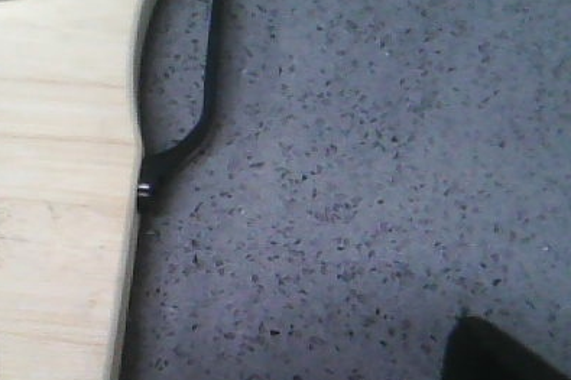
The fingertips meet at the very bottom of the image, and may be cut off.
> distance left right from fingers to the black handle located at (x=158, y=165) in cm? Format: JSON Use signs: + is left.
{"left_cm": 2.1}
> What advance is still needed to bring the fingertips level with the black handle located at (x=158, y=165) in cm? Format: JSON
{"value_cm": 10.6}
